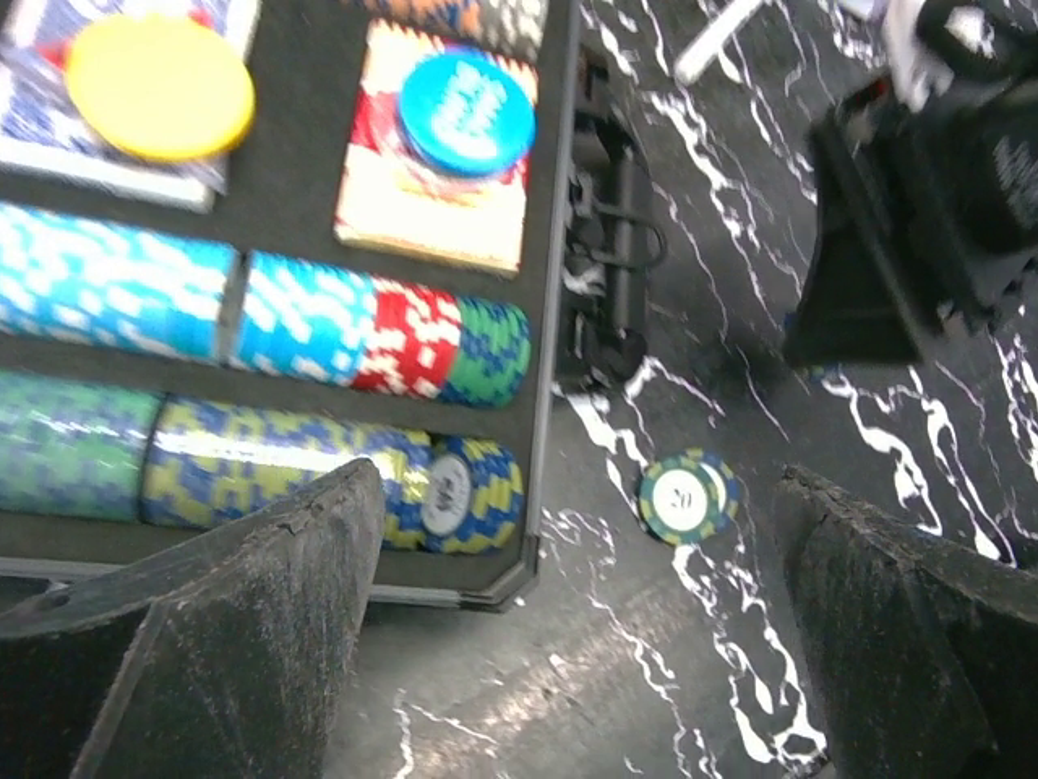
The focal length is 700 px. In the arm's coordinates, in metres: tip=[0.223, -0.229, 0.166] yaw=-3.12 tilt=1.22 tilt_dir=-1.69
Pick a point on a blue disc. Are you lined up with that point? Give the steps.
Blue disc: at (469, 122)
Spot straight below the gripper: (480, 530)
Error right in the image ≈ -0.015 m
Error up in the image ≈ 0.141 m
Image right, in the arm's axes = (cos(yaw), sin(yaw)) = (cos(-3.12), sin(-3.12)) = (-1.000, -0.022)
Image up, in the arm's axes = (-sin(yaw), cos(yaw)) = (0.022, -1.000)
Move = error right × image right + error up × image up = -0.015 × (-1.000, -0.022) + 0.141 × (0.022, -1.000) = (0.018, -0.141) m
Goal = tip + move = (0.223, -0.229) + (0.018, -0.141) = (0.241, -0.370) m
Distance to move = √(0.018² + (-0.141)²) = 0.142 m
Lined up (within 0.02 m)? 0.142 ≥ 0.02, so no
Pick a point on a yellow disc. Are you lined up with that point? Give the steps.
Yellow disc: at (158, 80)
Spot straight below the gripper: (480, 530)
Error right in the image ≈ -0.112 m
Error up in the image ≈ 0.131 m
Image right, in the arm's axes = (cos(yaw), sin(yaw)) = (cos(-3.12), sin(-3.12)) = (-1.000, -0.022)
Image up, in the arm's axes = (-sin(yaw), cos(yaw)) = (0.022, -1.000)
Move = error right × image right + error up × image up = -0.112 × (-1.000, -0.022) + 0.131 × (0.022, -1.000) = (0.115, -0.129) m
Goal = tip + move = (0.223, -0.229) + (0.115, -0.129) = (0.338, -0.358) m
Distance to move = √(0.115² + (-0.129)²) = 0.173 m
Lined up (within 0.02 m)? 0.173 ≥ 0.02, so no
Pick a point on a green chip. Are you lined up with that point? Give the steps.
Green chip: at (678, 490)
Spot straight below the gripper: (480, 530)
Error right in the image ≈ 0.103 m
Error up in the image ≈ 0.029 m
Image right, in the arm's axes = (cos(yaw), sin(yaw)) = (cos(-3.12), sin(-3.12)) = (-1.000, -0.022)
Image up, in the arm's axes = (-sin(yaw), cos(yaw)) = (0.022, -1.000)
Move = error right × image right + error up × image up = 0.103 × (-1.000, -0.022) + 0.029 × (0.022, -1.000) = (-0.102, -0.031) m
Goal = tip + move = (0.223, -0.229) + (-0.102, -0.031) = (0.121, -0.260) m
Distance to move = √((-0.102)² + (-0.031)²) = 0.107 m
Lined up (within 0.02 m)? 0.107 ≥ 0.02, so no
